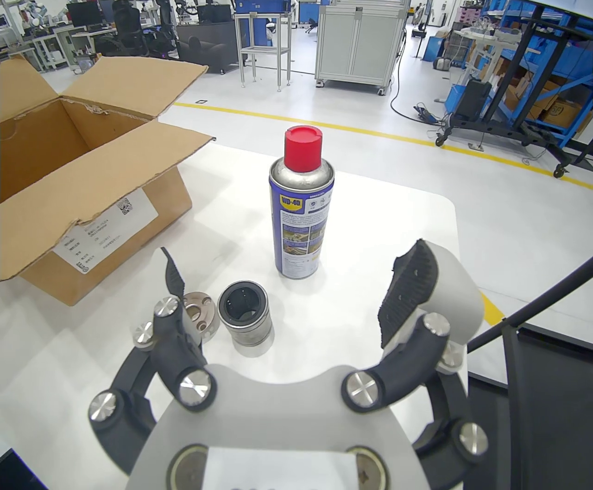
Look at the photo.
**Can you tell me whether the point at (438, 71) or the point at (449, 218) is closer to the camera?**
the point at (449, 218)

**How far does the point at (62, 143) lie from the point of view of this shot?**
about 416 mm

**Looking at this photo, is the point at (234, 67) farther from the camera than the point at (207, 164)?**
yes

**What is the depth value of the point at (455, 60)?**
about 4183 mm

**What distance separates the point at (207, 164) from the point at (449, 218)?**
about 509 mm

